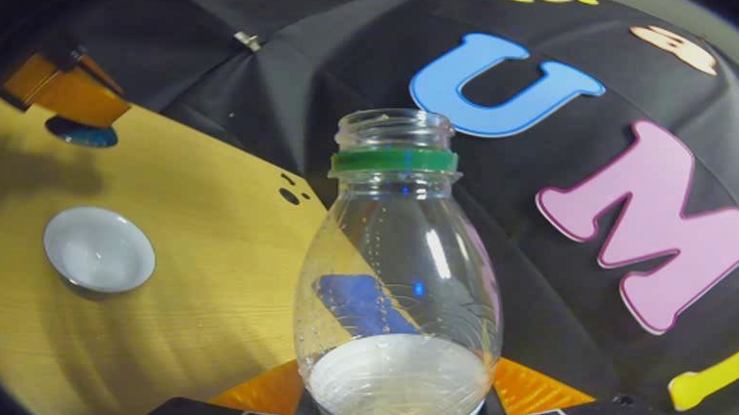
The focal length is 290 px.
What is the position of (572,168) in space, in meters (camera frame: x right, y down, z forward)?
(0.338, -0.093, 0.401)

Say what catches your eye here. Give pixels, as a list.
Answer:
- water bottle [397, 310]
- open teacup [98, 249]

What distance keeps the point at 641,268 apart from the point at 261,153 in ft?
2.73

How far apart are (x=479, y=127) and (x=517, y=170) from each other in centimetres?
11.6

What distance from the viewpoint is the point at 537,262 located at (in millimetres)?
419

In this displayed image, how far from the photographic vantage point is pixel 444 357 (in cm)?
7.1

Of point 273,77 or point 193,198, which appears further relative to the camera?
point 273,77

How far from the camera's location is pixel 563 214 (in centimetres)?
40.5

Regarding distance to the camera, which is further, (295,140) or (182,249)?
(295,140)

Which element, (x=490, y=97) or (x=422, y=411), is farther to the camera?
(x=490, y=97)

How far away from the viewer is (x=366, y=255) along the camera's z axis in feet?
0.26

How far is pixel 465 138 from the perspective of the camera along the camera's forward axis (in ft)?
1.68

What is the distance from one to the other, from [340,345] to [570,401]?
86mm

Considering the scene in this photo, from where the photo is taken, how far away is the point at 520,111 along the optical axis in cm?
45.5

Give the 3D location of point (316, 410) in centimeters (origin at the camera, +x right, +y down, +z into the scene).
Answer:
(-2.3, 8.4, 8.2)

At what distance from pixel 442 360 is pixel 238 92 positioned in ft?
2.38

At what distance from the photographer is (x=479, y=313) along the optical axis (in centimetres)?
7.6

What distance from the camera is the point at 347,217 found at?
85 mm
